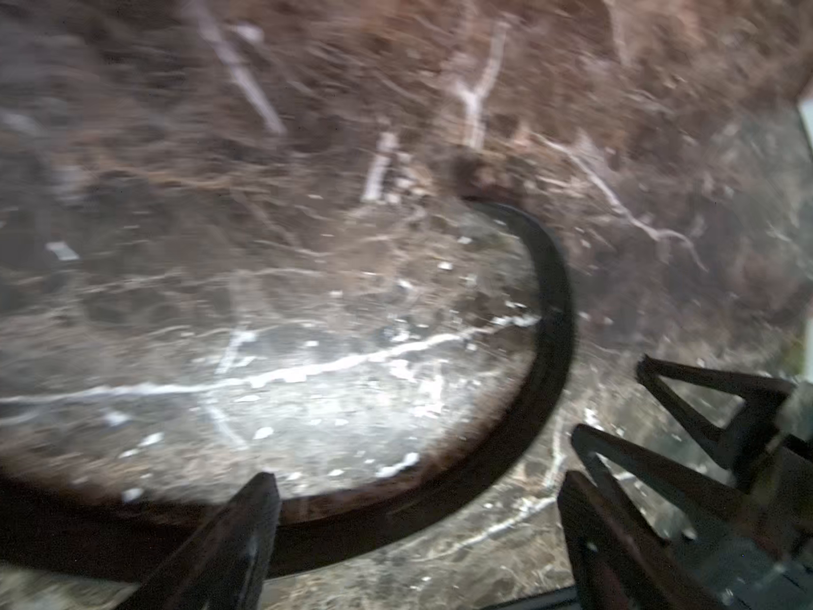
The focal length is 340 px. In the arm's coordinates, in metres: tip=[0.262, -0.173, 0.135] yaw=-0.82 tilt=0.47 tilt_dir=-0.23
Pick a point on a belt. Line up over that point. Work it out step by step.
Belt: at (555, 316)
Spot straight below the gripper: (337, 343)
Error right in the image ≈ 0.163 m
Error up in the image ≈ 0.000 m
Image right, in the arm's axes = (cos(yaw), sin(yaw)) = (cos(-0.82), sin(-0.82)) = (0.682, -0.731)
Image up, in the arm's axes = (-sin(yaw), cos(yaw)) = (0.731, 0.682)
Move = error right · image right + error up · image up = 0.163 · (0.682, -0.731) + 0.000 · (0.731, 0.682) = (0.111, -0.119) m
Goal = tip + move = (0.262, -0.173) + (0.111, -0.119) = (0.373, -0.292) m
Distance to move = √(0.111² + (-0.119)²) = 0.163 m
Lined up before the move (within 0.02 m)? 0.163 ≥ 0.02, so no
